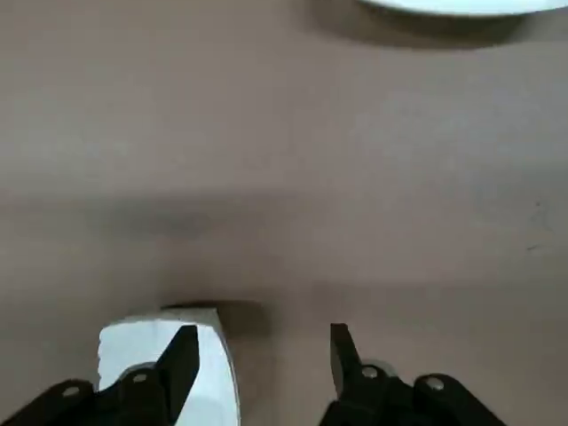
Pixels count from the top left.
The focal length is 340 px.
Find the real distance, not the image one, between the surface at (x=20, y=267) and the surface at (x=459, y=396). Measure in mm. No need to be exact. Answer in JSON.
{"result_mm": 296}
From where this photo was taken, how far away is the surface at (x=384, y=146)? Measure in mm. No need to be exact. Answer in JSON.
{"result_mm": 223}
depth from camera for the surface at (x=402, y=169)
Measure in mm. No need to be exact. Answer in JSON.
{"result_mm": 224}
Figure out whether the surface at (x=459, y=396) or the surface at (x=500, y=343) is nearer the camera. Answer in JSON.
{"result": "surface at (x=459, y=396)"}
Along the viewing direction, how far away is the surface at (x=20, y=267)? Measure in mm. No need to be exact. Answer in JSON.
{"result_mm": 257}
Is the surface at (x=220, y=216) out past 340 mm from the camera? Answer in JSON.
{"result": false}
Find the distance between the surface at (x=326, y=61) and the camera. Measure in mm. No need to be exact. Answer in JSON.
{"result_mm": 220}
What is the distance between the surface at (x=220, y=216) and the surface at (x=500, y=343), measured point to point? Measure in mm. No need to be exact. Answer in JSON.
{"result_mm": 210}
